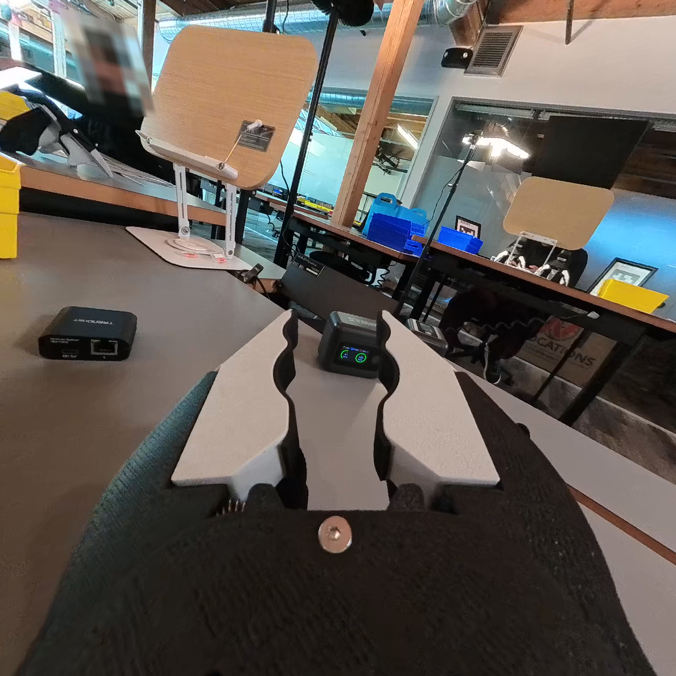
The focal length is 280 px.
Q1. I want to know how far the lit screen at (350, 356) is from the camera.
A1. approximately 315mm

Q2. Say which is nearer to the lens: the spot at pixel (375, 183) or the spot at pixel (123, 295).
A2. the spot at pixel (123, 295)

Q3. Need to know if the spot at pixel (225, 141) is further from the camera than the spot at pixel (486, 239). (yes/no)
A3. no

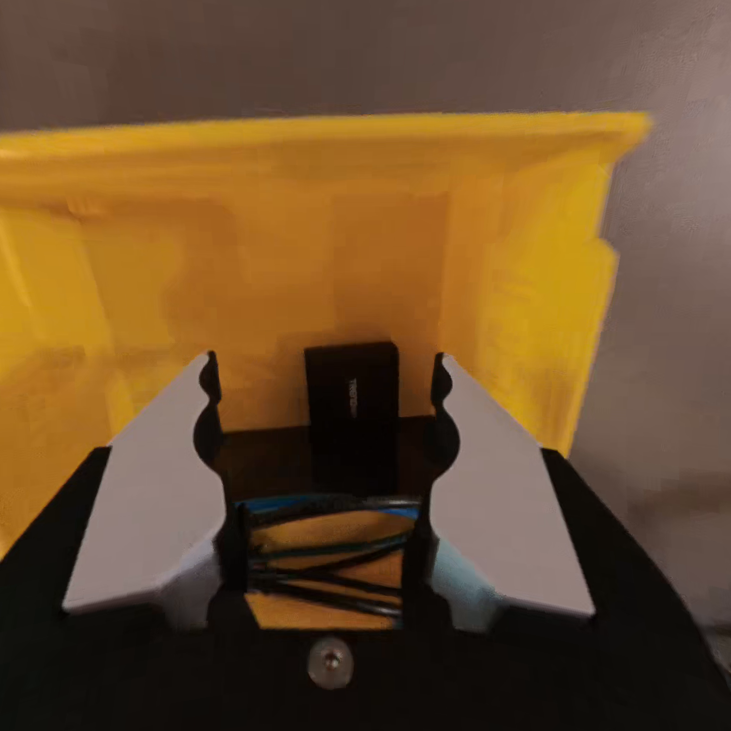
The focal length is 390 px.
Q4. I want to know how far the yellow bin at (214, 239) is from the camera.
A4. approximately 194mm

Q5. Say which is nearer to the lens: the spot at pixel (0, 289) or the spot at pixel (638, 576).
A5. the spot at pixel (638, 576)

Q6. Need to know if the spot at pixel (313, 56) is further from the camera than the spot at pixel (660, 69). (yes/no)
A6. no

